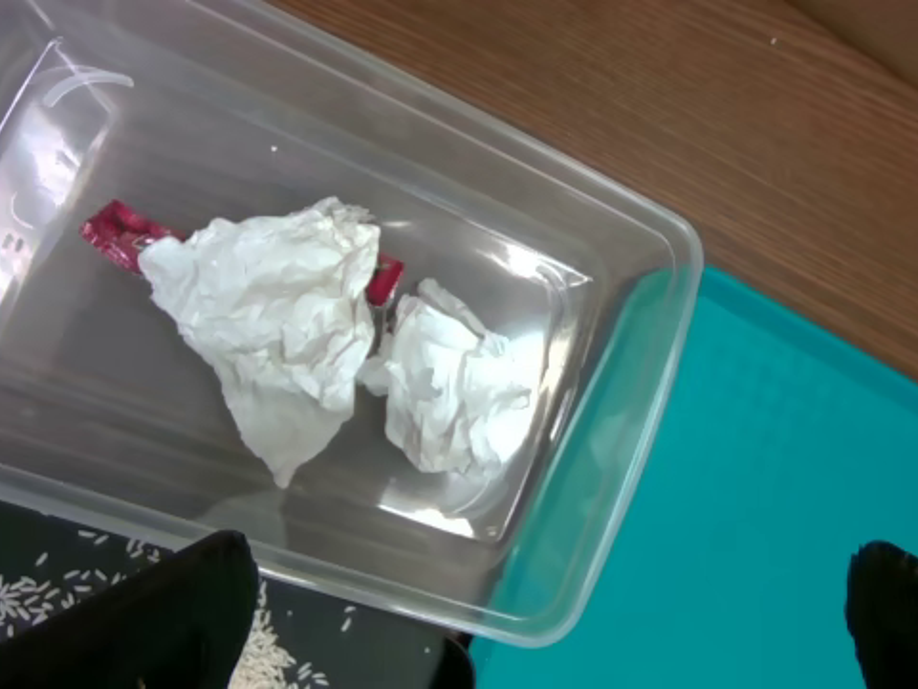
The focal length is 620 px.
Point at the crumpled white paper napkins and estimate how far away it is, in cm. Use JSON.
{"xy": [287, 316], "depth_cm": 27.6}
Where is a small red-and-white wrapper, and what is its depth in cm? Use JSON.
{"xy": [119, 230], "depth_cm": 26.3}
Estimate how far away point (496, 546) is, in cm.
33.8
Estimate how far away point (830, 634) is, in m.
0.396
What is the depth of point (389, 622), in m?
0.323
